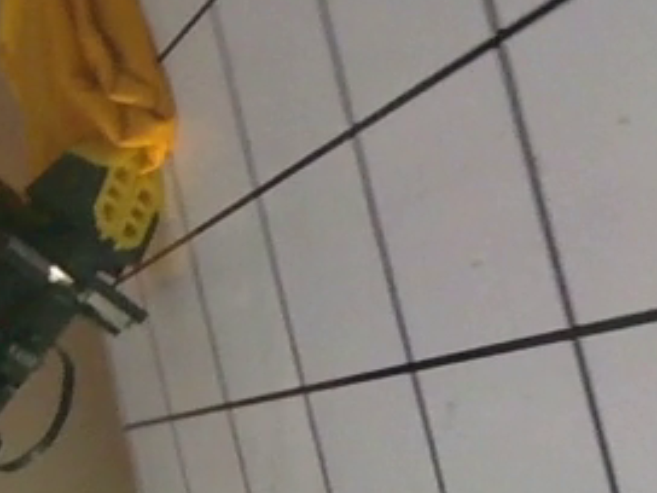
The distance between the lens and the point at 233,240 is 51.9 centimeters.
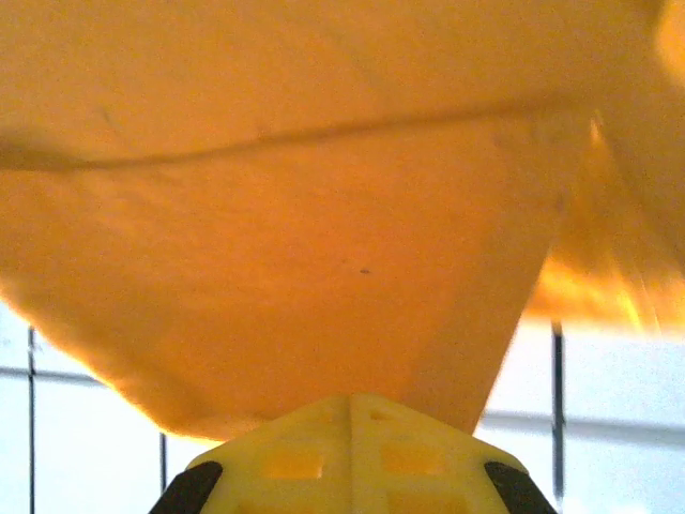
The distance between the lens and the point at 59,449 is 25.6 centimeters.
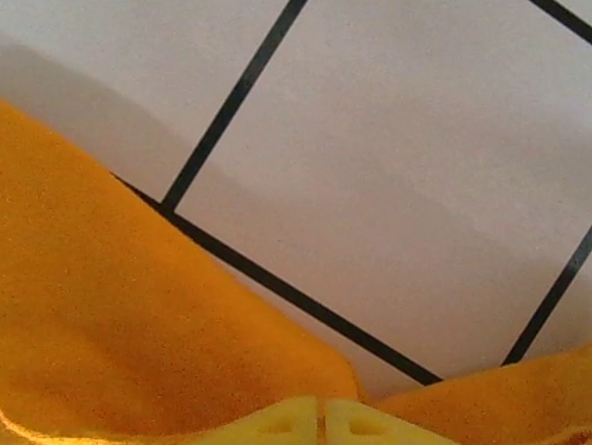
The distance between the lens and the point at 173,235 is 13.9 centimeters.
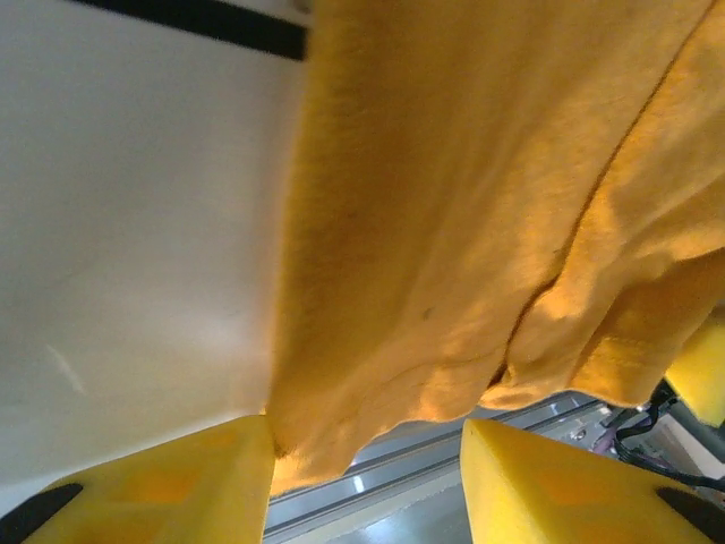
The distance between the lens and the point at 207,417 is 10.0 centimeters.
